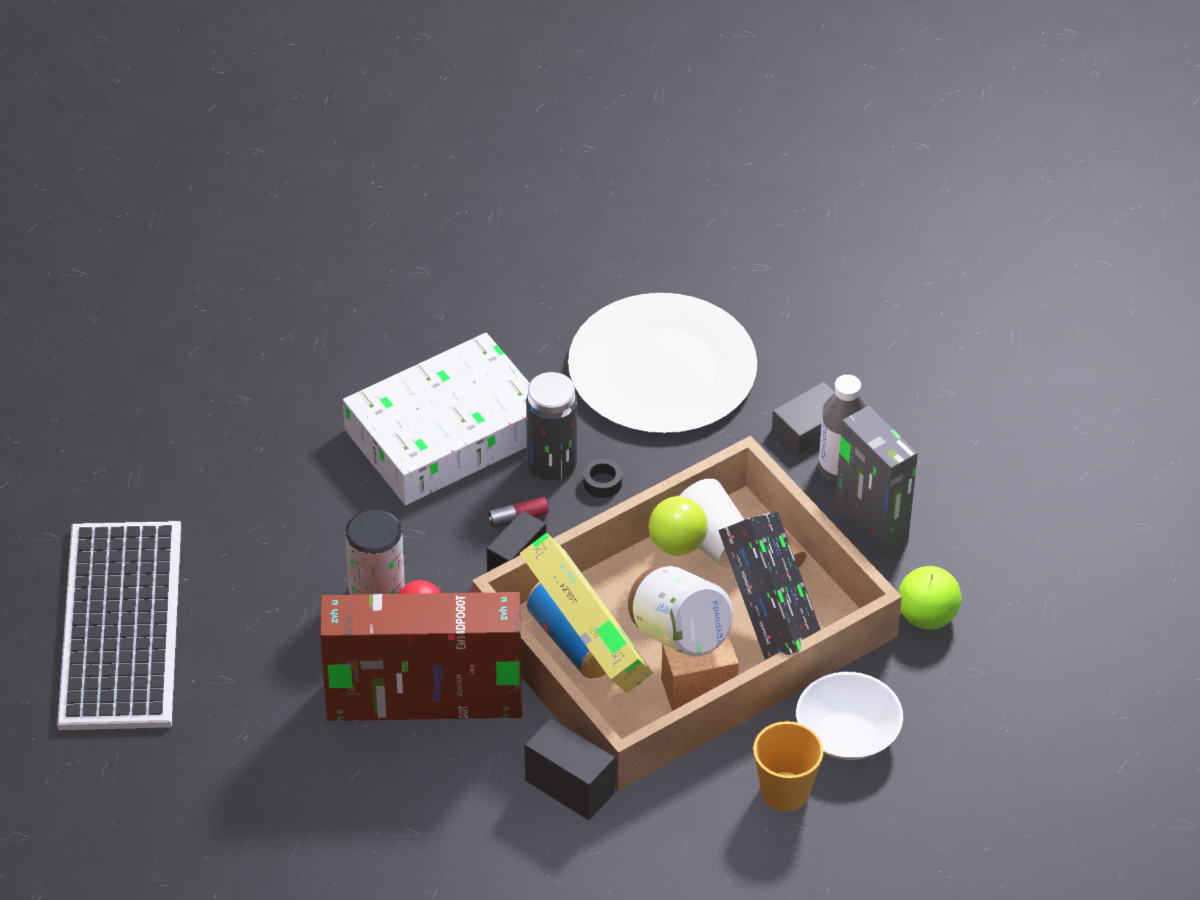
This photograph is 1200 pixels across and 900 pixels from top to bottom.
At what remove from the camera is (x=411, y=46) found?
508.0 centimetres

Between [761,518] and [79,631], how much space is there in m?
0.809

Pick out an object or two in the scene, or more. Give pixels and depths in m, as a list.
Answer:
- bowl (851, 714): 4.338 m

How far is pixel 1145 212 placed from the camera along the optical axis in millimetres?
4882

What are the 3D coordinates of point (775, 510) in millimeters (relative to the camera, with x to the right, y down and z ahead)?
(212, 73, 4524)

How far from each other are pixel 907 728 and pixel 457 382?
719mm

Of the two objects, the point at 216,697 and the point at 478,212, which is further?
the point at 478,212

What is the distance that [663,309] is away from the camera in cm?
474.6

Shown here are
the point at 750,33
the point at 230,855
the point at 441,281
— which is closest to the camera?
the point at 230,855

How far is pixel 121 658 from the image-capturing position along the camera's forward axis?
171.95 inches

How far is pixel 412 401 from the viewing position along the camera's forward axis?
15.024ft

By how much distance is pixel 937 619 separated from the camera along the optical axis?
172.67 inches

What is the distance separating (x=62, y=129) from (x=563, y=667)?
1120mm

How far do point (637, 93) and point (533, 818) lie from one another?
1.192 meters

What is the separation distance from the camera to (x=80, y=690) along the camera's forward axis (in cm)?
434.0

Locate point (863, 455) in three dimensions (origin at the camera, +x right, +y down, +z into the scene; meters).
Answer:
(0.310, 0.006, 4.418)

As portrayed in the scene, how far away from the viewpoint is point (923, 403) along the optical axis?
4660 mm

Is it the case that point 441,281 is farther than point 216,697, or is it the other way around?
point 441,281
